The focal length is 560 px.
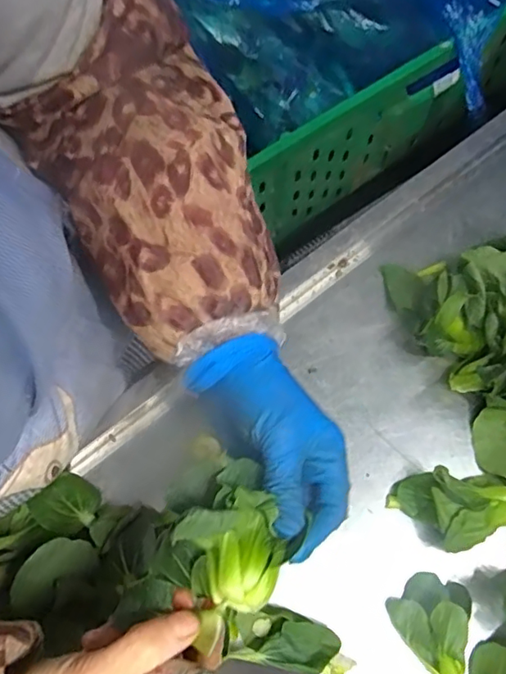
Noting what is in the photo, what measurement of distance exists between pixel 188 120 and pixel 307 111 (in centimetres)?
36.3

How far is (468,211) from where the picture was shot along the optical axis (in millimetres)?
537

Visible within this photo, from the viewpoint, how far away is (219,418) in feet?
1.04

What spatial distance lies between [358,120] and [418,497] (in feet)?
1.38

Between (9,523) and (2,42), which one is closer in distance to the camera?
(2,42)

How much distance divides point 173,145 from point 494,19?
1.676 ft

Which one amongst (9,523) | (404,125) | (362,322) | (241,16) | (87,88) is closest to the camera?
(87,88)

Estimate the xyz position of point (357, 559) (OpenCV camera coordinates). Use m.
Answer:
(0.084, 0.180, 0.423)

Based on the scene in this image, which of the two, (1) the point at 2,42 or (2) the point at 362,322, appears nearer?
(1) the point at 2,42

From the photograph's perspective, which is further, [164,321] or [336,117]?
[336,117]

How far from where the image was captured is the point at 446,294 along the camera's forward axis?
453 mm

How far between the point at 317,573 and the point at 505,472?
171 millimetres

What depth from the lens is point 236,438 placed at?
0.31m

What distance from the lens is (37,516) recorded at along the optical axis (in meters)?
0.40

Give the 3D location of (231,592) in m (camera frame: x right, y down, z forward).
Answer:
(-0.010, 0.119, 0.243)

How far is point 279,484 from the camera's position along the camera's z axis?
0.911ft

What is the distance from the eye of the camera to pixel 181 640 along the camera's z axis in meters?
0.24

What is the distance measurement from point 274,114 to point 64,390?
411mm

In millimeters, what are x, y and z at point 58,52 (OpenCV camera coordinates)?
(-99, -142, 309)

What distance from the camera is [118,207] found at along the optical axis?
316mm

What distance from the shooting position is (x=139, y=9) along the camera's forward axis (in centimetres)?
32.0

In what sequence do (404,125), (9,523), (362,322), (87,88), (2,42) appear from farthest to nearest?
(404,125) → (362,322) → (9,523) → (87,88) → (2,42)

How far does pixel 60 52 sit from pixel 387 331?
31.4 centimetres
